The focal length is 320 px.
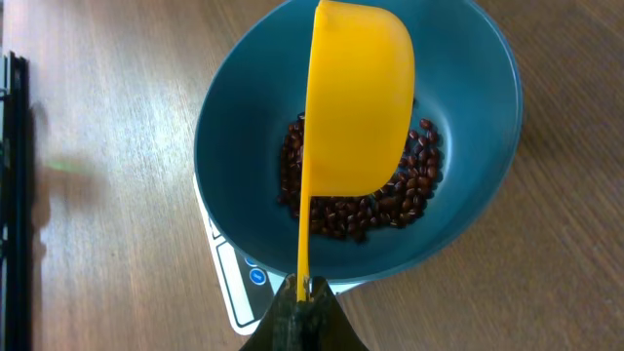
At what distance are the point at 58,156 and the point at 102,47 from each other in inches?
6.48

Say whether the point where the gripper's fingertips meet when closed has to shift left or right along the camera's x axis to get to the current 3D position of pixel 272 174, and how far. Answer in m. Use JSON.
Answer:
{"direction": "left", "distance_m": 0.027}

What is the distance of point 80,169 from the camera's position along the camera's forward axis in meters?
0.388

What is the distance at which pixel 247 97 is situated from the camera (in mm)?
216

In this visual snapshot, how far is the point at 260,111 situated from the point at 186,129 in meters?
0.149

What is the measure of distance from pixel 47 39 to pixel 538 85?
2.222 feet

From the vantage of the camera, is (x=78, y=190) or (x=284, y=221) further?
(x=78, y=190)

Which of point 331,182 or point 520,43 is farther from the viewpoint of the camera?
point 520,43

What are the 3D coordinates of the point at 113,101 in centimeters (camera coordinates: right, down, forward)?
(-24.9, -9.3, 40.1)

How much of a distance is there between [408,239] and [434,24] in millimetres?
120

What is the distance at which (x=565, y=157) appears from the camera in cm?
21.0

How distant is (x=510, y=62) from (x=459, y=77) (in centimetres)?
4.0

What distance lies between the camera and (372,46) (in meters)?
0.096

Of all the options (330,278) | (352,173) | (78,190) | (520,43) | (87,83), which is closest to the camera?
(352,173)

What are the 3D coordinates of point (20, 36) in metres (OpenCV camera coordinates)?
(-0.503, -0.241, 0.548)

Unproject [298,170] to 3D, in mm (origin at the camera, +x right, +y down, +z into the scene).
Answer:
(-8, -3, 233)

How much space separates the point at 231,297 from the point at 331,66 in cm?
21.3

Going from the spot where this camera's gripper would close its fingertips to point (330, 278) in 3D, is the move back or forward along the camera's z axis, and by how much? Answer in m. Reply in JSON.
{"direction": "forward", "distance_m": 0.047}

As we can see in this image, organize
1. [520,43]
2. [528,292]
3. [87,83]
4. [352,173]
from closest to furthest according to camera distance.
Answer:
[352,173] → [528,292] → [520,43] → [87,83]

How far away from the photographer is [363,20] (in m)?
0.099

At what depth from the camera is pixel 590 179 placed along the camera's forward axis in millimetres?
202

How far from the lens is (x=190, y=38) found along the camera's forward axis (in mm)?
381

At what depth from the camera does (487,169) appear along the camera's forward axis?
0.487 ft

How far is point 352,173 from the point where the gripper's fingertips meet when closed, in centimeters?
3.9

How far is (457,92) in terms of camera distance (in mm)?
181

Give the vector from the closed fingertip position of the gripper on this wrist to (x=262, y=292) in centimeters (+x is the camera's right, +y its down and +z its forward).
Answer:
(-3.5, 5.4, 14.2)
